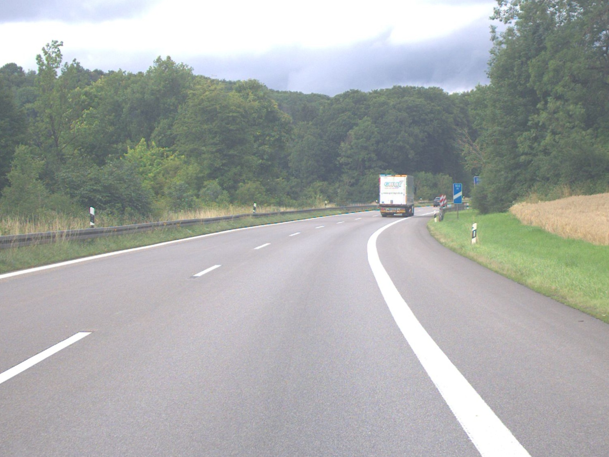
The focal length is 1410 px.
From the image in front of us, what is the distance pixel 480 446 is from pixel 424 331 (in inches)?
310

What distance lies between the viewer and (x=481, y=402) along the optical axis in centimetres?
1096

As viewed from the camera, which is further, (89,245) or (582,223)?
(582,223)

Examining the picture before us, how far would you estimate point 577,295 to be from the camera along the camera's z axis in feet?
75.3

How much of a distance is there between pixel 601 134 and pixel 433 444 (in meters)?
72.3

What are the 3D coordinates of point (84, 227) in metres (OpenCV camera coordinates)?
(-6.92, -0.04, 44.31)

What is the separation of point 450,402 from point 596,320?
26.7ft

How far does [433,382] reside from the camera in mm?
12234

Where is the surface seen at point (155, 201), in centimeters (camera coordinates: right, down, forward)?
(-655, -119, 6207)

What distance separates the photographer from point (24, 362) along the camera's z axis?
13.2 meters

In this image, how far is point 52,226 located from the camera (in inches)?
1564

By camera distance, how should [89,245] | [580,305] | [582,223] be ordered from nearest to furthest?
[580,305] < [89,245] < [582,223]

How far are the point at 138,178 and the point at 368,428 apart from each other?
175 ft

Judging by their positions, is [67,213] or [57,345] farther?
[67,213]

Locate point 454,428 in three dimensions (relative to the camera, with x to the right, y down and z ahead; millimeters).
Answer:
(1043, 1373, 9728)

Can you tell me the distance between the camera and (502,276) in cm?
2908

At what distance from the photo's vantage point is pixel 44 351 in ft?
47.1

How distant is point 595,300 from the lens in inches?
847

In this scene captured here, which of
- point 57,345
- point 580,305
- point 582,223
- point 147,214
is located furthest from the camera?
point 147,214

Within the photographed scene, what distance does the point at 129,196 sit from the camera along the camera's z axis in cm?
5989

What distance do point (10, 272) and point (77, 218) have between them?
1723 centimetres

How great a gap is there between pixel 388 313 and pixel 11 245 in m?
14.7

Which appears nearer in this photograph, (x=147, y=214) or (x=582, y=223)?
(x=582, y=223)
